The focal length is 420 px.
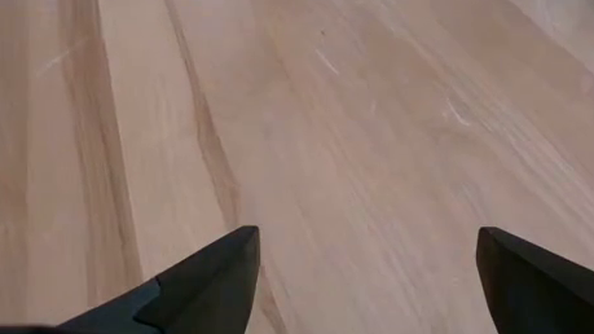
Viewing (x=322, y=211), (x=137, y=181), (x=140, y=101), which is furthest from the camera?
(x=140, y=101)

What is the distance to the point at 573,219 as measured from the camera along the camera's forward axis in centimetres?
15.9

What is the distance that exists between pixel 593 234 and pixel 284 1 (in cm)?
21.0

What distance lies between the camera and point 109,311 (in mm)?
66

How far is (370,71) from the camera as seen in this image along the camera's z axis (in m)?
0.22

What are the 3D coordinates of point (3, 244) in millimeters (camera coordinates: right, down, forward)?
(-128, 34, 193)

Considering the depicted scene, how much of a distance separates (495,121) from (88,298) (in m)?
0.19

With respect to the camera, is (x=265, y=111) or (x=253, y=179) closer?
(x=253, y=179)

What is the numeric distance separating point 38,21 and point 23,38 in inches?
0.65

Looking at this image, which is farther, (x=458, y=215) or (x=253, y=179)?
(x=253, y=179)

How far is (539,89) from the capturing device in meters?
0.20

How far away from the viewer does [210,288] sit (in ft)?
0.25

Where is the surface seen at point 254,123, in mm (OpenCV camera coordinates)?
(-21, -21, 211)

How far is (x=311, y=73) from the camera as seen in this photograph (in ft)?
0.74

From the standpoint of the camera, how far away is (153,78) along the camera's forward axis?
24.1 cm

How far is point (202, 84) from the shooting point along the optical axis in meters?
0.23

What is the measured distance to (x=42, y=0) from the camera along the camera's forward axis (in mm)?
301

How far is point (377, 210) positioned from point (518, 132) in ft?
0.25

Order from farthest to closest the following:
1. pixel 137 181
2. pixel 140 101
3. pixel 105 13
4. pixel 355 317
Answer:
pixel 105 13 → pixel 140 101 → pixel 137 181 → pixel 355 317

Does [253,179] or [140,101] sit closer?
[253,179]

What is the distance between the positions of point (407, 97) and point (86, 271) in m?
0.16

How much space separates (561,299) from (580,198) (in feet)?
0.39

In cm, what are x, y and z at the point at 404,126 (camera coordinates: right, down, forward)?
(5.1, -1.9, 19.8)
